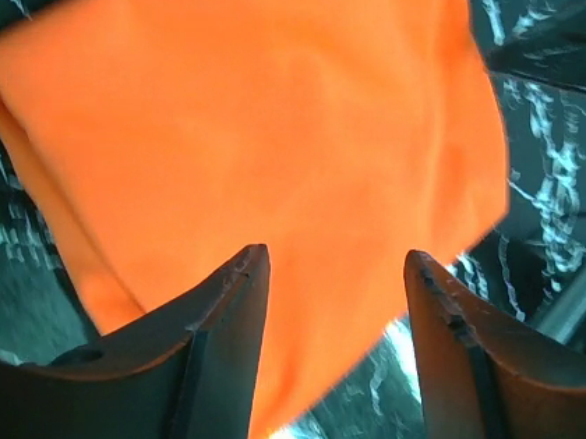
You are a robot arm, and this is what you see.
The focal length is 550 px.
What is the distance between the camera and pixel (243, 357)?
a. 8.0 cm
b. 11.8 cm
b
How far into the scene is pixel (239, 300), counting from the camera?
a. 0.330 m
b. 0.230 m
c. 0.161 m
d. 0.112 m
d
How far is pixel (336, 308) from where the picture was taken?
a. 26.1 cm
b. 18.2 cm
a
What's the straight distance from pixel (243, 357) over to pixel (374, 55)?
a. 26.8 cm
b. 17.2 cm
b
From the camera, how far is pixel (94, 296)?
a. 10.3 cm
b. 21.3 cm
b
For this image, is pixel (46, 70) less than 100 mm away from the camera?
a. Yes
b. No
b
